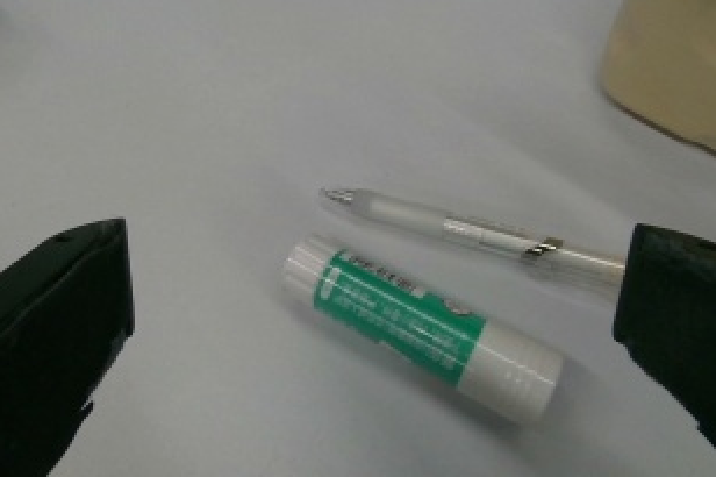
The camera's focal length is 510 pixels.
estimated width of the glue stick located at column 496, row 366 (centimetres):
2.3
max dimension of the glue stick located at column 496, row 366 (centimetres):
9.6
